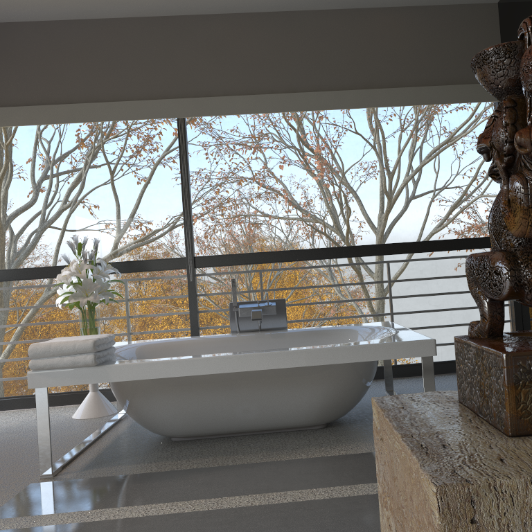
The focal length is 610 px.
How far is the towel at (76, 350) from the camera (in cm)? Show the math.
Opposite edges: (28, 356), (115, 349)
Actual span ≈ 42.8 cm
Apparent span = √((115 − 28)² + (356 − 349)²) = 87 px
Depth = focal length × actual span / apparent span = 610 × 42.8 / 87 = 300.1 cm
